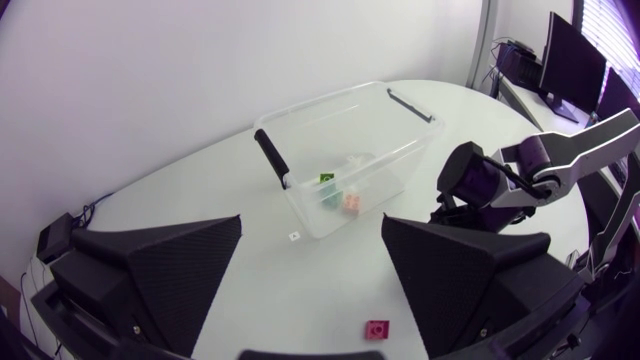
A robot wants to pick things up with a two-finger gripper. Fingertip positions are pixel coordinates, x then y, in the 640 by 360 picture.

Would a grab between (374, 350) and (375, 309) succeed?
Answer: Yes

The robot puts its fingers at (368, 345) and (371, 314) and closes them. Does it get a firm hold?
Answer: Yes

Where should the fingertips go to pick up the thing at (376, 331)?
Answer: [[358, 329], [393, 329]]

